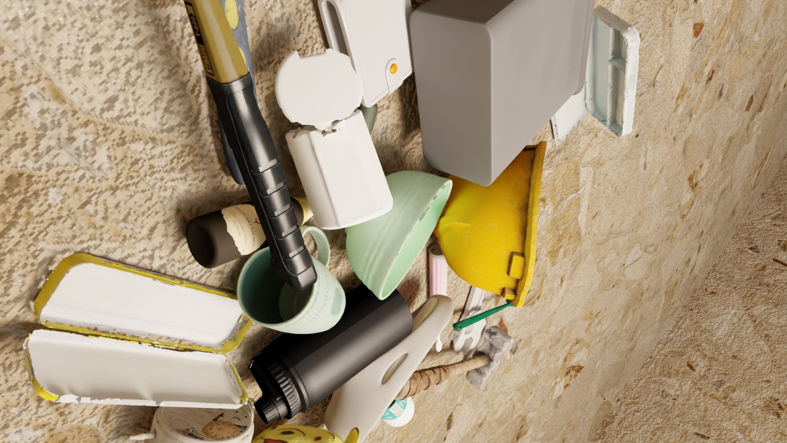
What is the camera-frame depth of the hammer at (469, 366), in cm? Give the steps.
Edge pixels: (395, 399), (507, 333)
True size parallel to the image plane ~ 20.8 cm
Apparent size = sqrt((507 - 395)**2 + (399 - 333)**2) = 130 px
Focal length ~ 560 px
Depth = focal length * true size / apparent size = 560 * 20.8 / 130 = 89.6 cm
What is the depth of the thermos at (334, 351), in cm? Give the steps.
Edge pixels: (254, 407), (407, 305)
True size parallel to the image plane ~ 21.2 cm
Apparent size = sqrt((407 - 254)**2 + (407 - 305)**2) = 184 px
Depth = focal length * true size / apparent size = 560 * 21.2 / 184 = 64.5 cm
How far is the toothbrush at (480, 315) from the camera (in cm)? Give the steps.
Edge pixels: (453, 328), (512, 301)
True size parallel to the image plane ~ 11.2 cm
Apparent size = sqrt((512 - 453)**2 + (328 - 301)**2) = 65 px
Depth = focal length * true size / apparent size = 560 * 11.2 / 65 = 96.5 cm
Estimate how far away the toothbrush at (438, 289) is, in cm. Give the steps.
Edge pixels: (437, 243), (437, 351)
True size parallel to the image plane ~ 16.4 cm
Apparent size = 351 - 243 = 108 px
Depth = focal length * true size / apparent size = 560 * 16.4 / 108 = 85.0 cm
